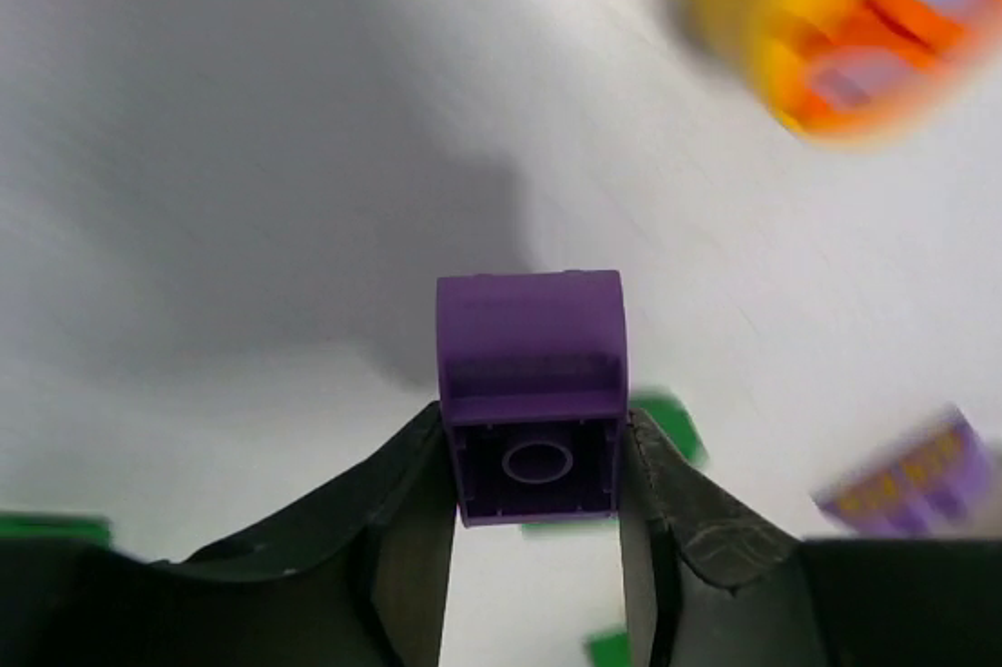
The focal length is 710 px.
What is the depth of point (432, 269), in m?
0.165
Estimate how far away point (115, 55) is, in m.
0.119
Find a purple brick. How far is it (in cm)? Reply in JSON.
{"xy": [533, 345], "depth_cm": 12.1}
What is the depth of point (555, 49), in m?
0.138
